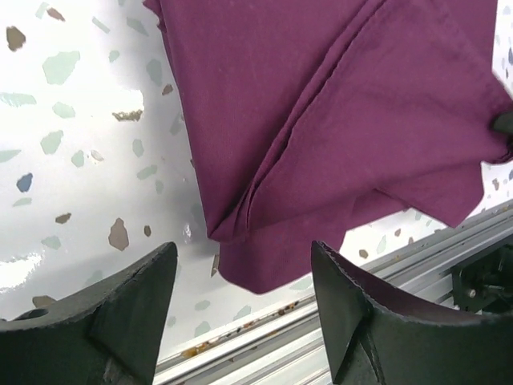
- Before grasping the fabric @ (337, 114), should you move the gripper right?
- Yes
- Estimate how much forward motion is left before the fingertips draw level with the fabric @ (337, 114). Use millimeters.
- About 86 millimeters
